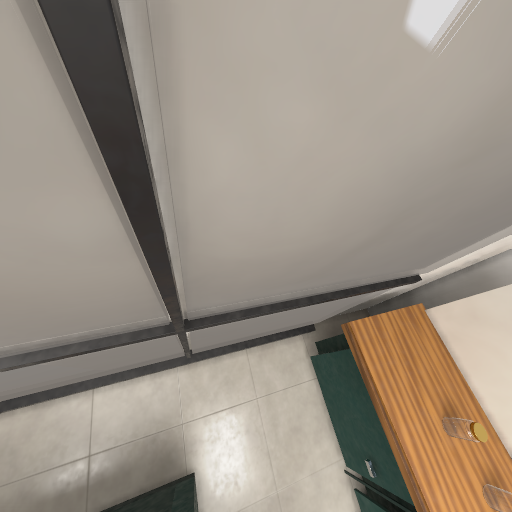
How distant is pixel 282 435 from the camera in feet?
5.847

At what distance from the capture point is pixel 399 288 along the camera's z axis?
172.6cm

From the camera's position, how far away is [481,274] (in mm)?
1535

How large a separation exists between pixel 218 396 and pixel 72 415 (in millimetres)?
1024

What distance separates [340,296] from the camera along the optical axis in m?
1.013

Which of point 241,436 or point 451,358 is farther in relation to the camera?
point 241,436

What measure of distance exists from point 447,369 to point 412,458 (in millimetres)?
590

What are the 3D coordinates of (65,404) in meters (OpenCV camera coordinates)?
(-1.367, 1.066, 1.570)

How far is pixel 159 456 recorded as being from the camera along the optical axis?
1.555 metres

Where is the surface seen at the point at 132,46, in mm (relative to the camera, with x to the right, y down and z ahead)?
(-90, -153, 160)

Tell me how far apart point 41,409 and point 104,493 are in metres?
0.705

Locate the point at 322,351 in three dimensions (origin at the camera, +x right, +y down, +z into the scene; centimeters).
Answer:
(62.5, 89.7, 205.5)

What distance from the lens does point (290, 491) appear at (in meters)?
1.629

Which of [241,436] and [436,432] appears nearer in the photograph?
[436,432]

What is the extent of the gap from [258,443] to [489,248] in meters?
2.038

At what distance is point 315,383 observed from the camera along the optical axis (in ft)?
6.664

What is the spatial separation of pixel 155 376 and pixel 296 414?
122.7 centimetres

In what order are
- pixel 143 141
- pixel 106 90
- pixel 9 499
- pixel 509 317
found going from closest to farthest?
pixel 106 90, pixel 143 141, pixel 509 317, pixel 9 499

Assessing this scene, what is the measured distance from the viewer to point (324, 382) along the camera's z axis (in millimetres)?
1828

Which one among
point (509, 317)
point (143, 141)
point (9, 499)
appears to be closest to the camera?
point (143, 141)

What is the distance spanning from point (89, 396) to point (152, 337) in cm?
144.0

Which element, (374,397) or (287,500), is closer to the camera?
(374,397)

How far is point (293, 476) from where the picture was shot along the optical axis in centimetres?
167.5
